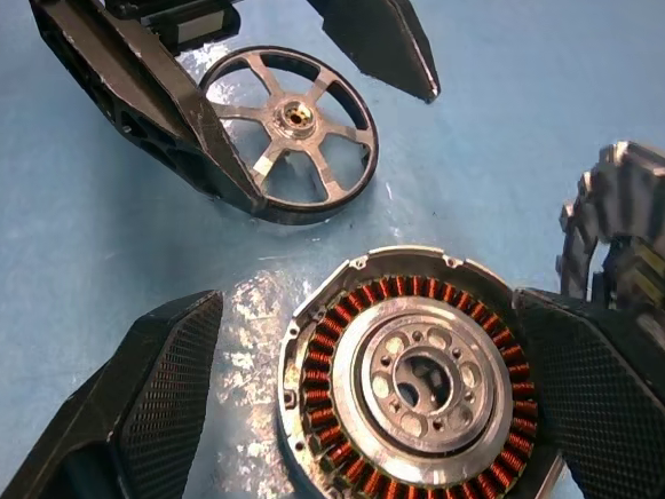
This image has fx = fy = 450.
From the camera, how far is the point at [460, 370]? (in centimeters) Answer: It's 14.9 cm away.
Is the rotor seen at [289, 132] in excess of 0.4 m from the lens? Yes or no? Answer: No
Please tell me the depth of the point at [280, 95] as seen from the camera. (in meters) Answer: Estimated at 0.197 m.
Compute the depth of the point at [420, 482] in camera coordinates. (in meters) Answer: The point at [420, 482] sits about 0.131 m away.
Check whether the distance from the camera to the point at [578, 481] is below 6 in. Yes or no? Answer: Yes
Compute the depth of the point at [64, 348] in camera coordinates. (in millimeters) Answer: Depth: 157 mm.
